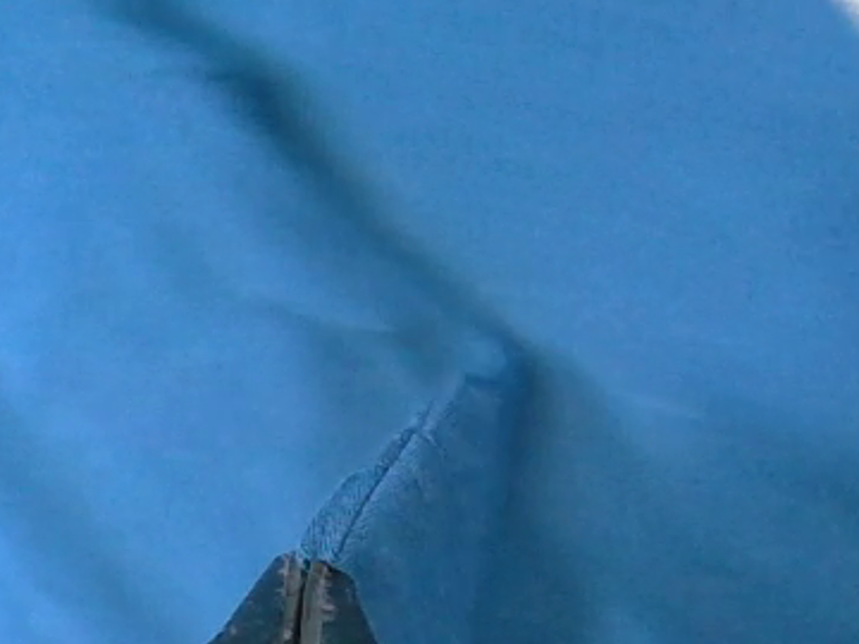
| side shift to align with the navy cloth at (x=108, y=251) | 4.4 cm left |
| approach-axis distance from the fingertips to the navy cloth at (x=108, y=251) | 7.8 cm |
